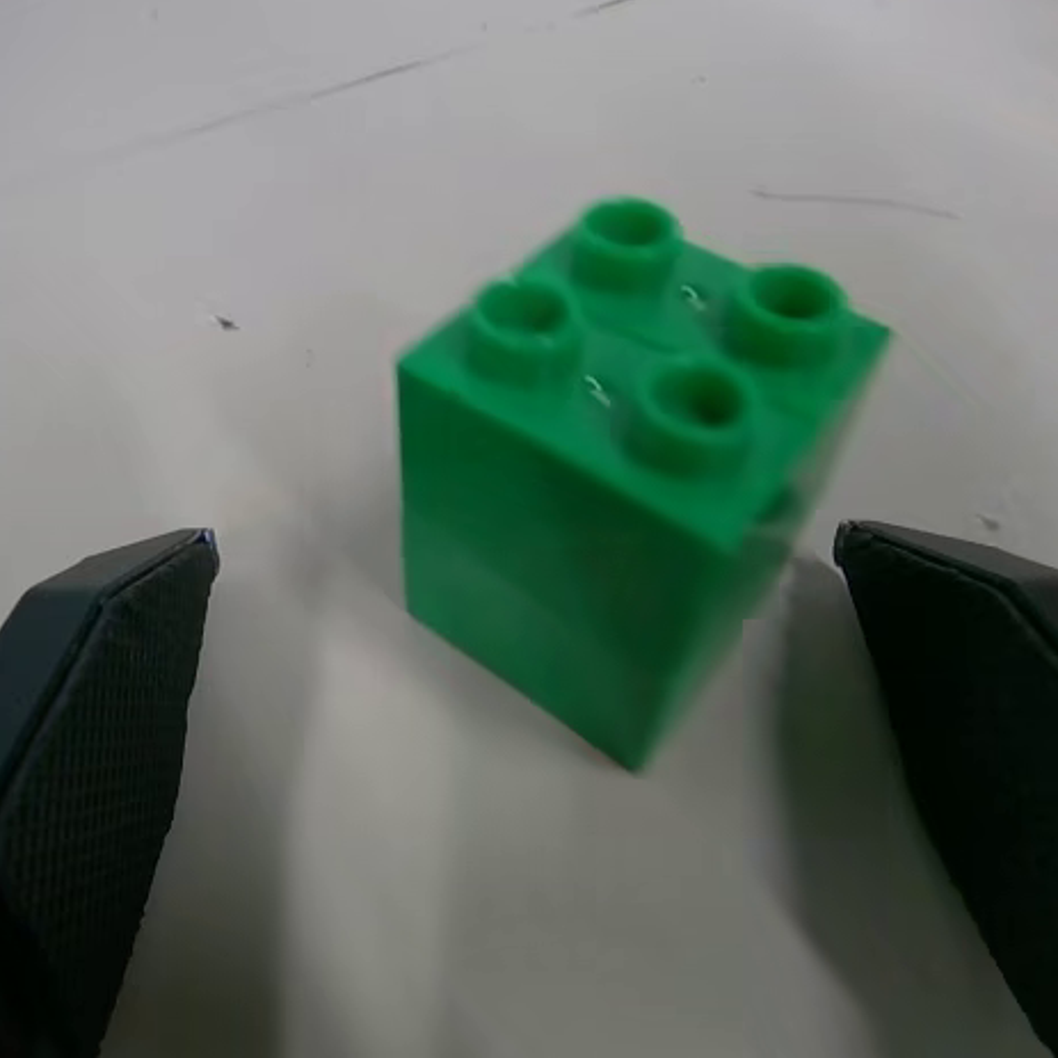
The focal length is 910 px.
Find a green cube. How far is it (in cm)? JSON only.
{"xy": [624, 419], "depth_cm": 7.1}
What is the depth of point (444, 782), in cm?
9.0
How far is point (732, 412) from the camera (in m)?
0.069
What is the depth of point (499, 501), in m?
0.078
